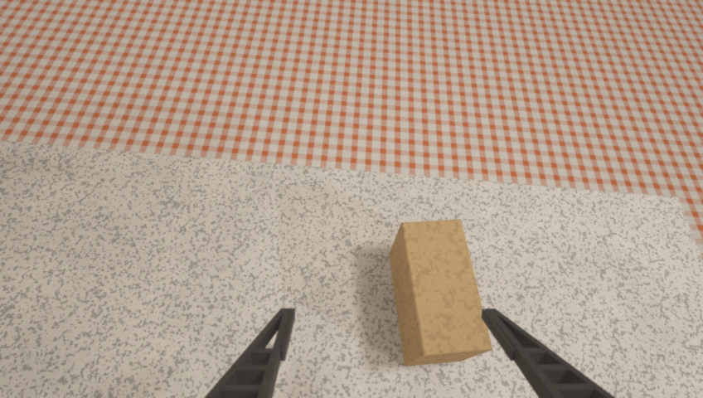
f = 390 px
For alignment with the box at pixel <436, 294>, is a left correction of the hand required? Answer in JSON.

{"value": false}

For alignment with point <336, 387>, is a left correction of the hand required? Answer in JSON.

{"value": true}

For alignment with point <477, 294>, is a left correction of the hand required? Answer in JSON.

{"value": false}

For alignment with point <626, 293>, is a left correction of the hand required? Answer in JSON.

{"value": false}

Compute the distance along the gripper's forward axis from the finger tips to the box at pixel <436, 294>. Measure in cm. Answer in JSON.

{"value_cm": 7.6}

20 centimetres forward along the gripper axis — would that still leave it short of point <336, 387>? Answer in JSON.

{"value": false}

